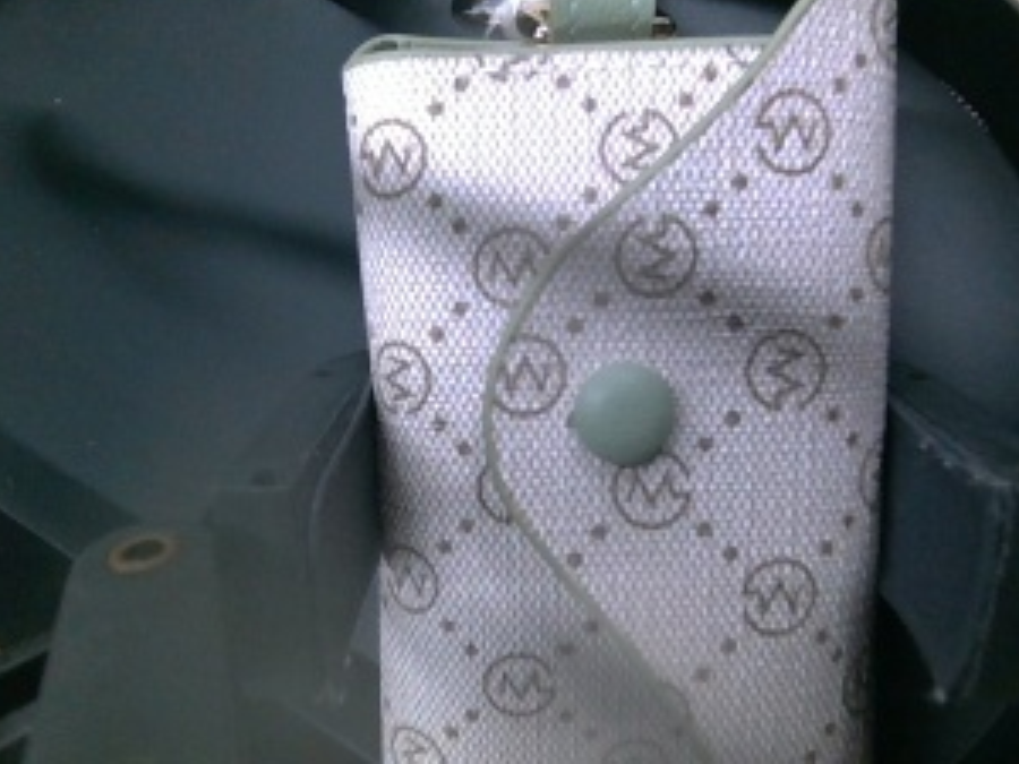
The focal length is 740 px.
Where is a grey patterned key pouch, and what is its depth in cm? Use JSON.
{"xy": [626, 409], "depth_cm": 7.4}
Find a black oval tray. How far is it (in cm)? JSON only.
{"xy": [49, 256], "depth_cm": 17.8}
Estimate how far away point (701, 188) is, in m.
0.072
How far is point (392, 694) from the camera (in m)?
0.086
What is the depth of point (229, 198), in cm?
15.4
